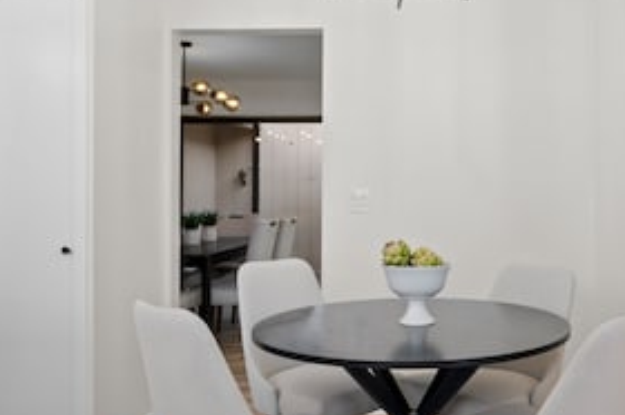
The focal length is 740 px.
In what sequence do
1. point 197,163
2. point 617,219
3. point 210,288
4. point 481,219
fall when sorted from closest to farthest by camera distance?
point 617,219 → point 481,219 → point 210,288 → point 197,163

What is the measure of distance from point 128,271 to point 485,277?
69.6 inches

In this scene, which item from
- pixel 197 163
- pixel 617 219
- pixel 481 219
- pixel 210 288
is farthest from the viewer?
pixel 197 163

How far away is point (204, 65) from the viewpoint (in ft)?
24.0

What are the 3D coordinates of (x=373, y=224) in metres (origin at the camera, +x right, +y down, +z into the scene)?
(0.34, 0.09, 3.94)

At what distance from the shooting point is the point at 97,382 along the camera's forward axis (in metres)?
3.39

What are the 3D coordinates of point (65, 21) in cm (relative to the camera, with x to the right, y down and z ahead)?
(-100, -78, 337)

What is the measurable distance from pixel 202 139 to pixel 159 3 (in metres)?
5.01

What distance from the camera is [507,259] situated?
12.6 ft

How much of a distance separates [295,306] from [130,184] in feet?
3.91

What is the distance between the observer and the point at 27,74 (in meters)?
3.39

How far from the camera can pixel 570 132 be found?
3.74m

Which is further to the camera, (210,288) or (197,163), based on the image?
(197,163)

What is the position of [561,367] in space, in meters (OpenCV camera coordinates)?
(0.96, 0.62, 2.73)

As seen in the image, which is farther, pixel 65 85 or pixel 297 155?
pixel 297 155

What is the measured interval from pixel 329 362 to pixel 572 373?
1.94ft

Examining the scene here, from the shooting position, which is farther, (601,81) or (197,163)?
(197,163)

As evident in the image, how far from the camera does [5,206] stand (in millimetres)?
3410

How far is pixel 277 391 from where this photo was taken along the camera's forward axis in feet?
8.49

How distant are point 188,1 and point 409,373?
2.44m

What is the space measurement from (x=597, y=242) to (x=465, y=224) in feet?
2.29

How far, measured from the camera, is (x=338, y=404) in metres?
2.51

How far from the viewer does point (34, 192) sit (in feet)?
11.1
